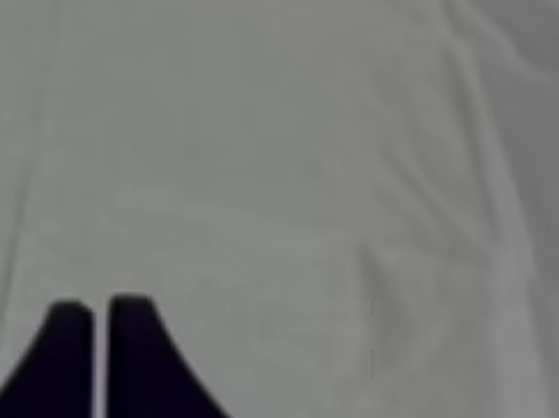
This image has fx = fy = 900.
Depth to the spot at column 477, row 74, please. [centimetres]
Approximately 49.0 centimeters.
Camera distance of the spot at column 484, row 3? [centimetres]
It's 54.8 centimeters away.
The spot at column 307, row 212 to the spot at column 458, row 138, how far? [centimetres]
~11.2 centimeters
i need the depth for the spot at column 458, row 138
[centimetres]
I'd say 44.3 centimeters.
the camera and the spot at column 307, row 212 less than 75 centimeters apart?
yep
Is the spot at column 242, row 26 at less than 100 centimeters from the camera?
yep
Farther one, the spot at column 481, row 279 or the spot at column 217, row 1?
It's the spot at column 217, row 1.
